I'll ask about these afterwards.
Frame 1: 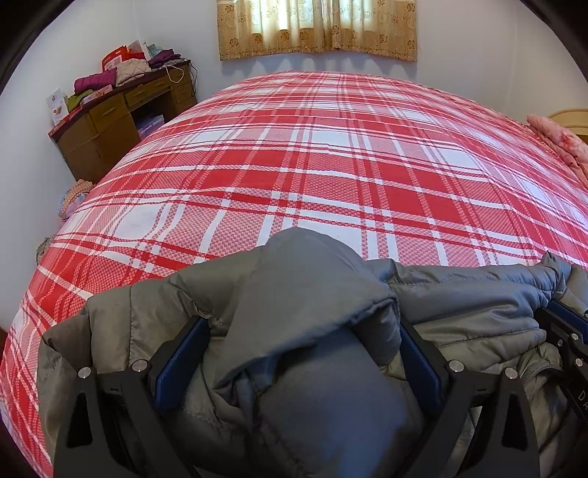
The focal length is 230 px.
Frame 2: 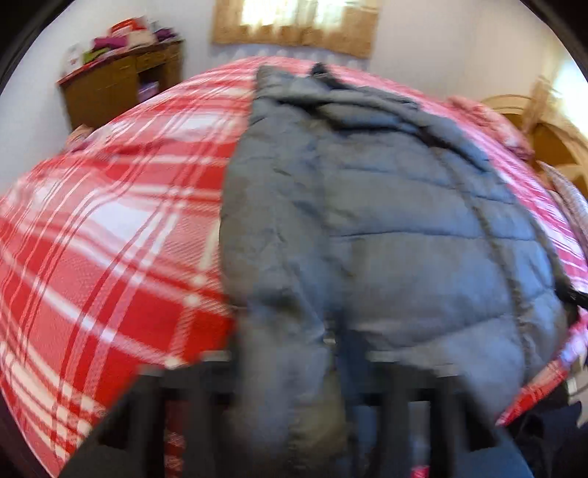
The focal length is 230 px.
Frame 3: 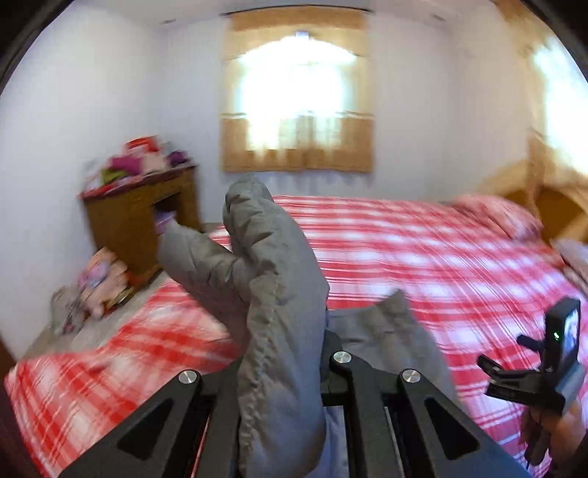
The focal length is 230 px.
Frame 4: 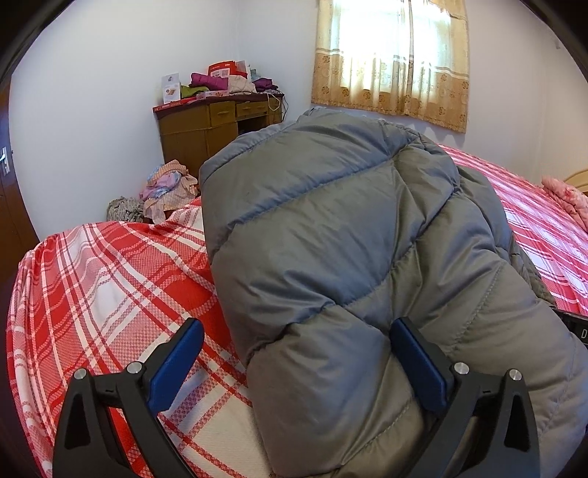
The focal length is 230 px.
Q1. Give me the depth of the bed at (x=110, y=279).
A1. approximately 15 cm

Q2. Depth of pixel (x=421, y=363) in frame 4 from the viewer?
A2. approximately 7 cm

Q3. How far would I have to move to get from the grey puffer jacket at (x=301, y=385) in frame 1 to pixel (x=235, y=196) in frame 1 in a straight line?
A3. approximately 14 cm

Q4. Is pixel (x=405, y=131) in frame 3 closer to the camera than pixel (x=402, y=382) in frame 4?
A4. no

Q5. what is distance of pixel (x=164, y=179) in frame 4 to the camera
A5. approximately 123 cm

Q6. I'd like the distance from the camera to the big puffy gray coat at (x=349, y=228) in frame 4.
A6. approximately 11 cm

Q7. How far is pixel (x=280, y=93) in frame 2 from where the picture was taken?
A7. approximately 22 cm

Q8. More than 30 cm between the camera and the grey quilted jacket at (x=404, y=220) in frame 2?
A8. no

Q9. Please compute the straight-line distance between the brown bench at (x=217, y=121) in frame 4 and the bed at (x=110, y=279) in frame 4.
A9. approximately 143 cm

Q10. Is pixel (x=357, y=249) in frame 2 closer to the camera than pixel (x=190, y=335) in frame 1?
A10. no

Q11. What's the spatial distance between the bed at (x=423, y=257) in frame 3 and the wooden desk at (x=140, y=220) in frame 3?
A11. approximately 167 cm

